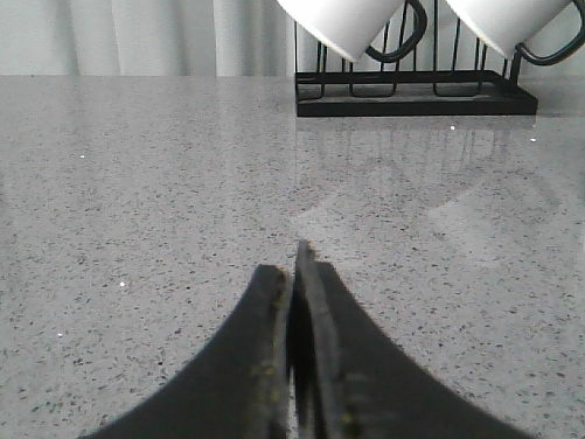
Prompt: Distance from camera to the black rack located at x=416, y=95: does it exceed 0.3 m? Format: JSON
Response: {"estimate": true}

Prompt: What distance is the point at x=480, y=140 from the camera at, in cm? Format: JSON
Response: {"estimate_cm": 48}

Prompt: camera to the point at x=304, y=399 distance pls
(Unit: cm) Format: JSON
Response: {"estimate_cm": 11}

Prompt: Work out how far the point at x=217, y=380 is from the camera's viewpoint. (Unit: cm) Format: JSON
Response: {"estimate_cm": 7}

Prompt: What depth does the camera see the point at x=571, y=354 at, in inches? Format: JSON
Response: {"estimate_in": 10}

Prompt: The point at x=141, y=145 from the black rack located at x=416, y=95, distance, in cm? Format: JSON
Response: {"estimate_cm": 28}

